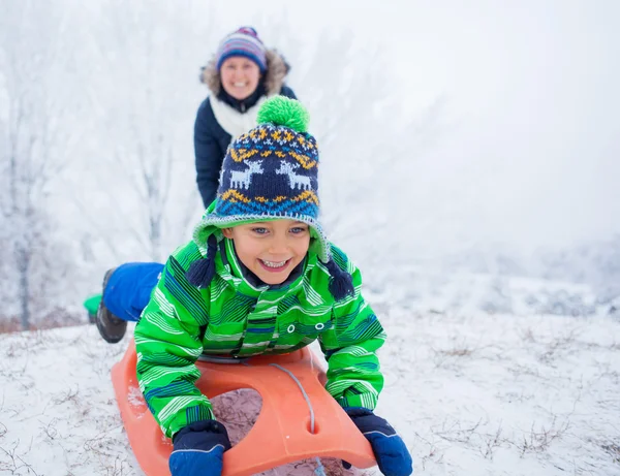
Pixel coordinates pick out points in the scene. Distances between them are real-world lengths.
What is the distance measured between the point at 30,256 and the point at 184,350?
8863mm

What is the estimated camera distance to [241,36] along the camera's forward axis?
273cm

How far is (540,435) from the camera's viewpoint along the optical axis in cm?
168

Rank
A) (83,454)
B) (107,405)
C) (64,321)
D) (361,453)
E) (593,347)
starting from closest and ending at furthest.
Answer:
(361,453), (83,454), (107,405), (593,347), (64,321)

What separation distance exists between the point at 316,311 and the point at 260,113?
677mm

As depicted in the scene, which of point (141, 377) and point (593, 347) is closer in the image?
point (141, 377)

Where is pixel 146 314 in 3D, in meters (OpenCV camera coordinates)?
(-0.53, 0.25, 1.43)

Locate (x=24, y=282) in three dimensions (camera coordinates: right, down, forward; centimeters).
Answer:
(-553, 86, 858)

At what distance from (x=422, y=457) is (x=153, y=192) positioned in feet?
25.0

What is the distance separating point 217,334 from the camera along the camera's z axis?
1.47 metres

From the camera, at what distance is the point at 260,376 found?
1.48 metres

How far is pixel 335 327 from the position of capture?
1568mm

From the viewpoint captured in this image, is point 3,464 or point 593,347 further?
point 593,347

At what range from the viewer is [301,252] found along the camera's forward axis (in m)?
1.36

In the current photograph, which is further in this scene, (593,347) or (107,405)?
(593,347)

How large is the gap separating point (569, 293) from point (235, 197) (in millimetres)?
7620

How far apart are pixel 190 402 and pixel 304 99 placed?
7.74 meters

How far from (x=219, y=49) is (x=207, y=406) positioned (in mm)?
2242

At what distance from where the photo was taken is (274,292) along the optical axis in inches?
55.9

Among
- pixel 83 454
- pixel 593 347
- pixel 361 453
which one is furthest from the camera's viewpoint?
pixel 593 347

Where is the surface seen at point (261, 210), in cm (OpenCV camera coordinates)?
(-14, -8, 129)

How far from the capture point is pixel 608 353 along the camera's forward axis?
2.59 metres

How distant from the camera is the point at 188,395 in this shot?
4.27 feet
